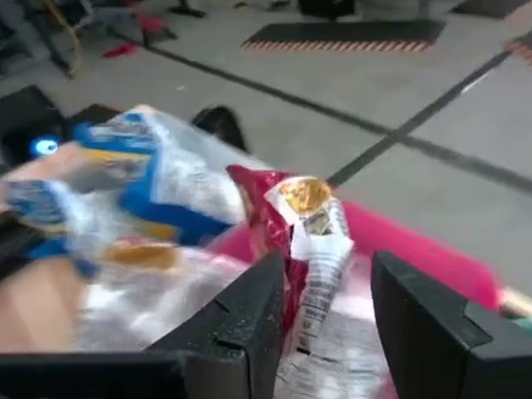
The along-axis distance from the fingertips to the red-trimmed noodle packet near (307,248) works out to 1.2 cm.
